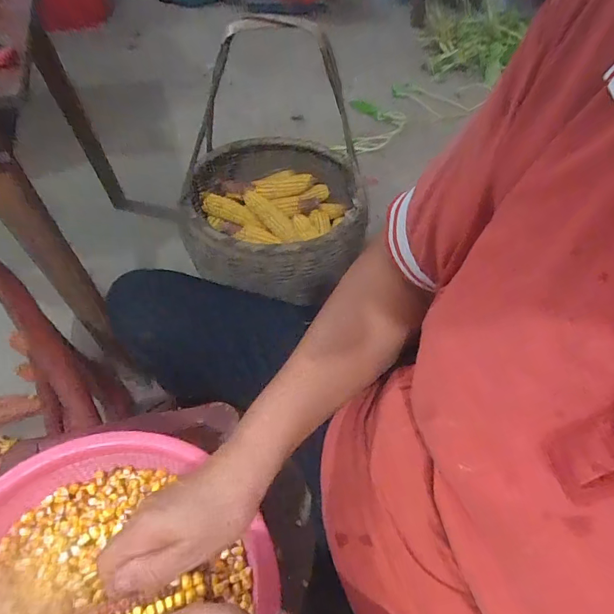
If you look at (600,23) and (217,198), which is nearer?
(600,23)

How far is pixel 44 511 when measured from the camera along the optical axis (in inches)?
15.43

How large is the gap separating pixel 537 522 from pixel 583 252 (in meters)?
0.121

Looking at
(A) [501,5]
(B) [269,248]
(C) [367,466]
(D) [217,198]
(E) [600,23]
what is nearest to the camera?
(E) [600,23]

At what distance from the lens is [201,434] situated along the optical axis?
0.498 m

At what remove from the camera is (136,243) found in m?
1.132

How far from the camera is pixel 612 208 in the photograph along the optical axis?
16.2 cm

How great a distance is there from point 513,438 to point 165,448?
12.40 inches

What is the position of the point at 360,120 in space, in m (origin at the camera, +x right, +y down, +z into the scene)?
(0.206, -0.715, 1.583)

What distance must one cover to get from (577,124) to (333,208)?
862mm

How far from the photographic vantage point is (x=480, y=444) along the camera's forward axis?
0.723 ft

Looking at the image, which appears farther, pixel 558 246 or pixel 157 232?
pixel 157 232

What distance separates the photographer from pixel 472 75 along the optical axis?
190.4 centimetres

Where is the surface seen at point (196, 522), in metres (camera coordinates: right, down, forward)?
(-0.073, 0.142, 0.278)

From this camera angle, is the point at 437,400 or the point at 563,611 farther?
the point at 437,400

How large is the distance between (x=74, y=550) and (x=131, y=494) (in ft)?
0.194

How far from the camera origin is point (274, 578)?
35.1cm

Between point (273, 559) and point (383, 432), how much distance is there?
5.80 inches

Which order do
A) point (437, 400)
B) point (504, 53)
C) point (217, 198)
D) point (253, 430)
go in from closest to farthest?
point (437, 400) → point (253, 430) → point (217, 198) → point (504, 53)

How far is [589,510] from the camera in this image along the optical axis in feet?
0.558

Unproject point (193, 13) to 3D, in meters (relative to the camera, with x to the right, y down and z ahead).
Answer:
(-0.434, -1.124, 1.572)

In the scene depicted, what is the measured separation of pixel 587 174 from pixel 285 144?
91.2 cm

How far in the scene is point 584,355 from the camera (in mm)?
174
